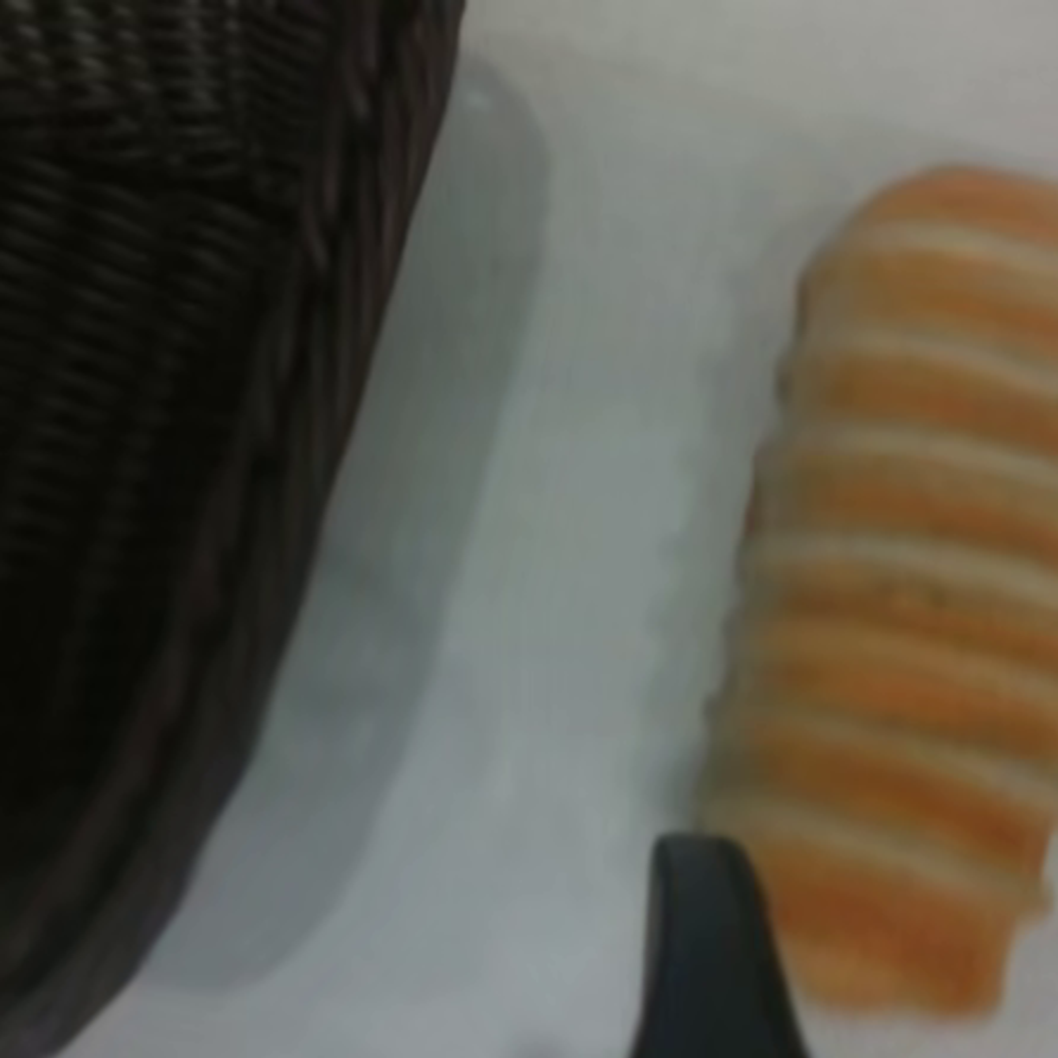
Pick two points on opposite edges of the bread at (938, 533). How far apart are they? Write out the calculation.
Real span: about 15.2 cm
Opposite edges: (851, 1008), (1005, 175)
Span in the image = sqrt((1005 - 851)^2 + (1008 - 175)^2) = 847 px
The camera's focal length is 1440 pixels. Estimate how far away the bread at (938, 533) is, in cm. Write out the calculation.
Depth = focal length * real span / span in the image = 1440 * 15.2 / 847 = 25.8 cm
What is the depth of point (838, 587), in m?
0.247
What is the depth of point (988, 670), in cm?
24.3
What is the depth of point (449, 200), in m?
0.320
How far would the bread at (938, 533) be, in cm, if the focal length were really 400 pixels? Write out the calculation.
Depth = focal length * real span / span in the image = 400 * 15.2 / 847 = 7.2 cm
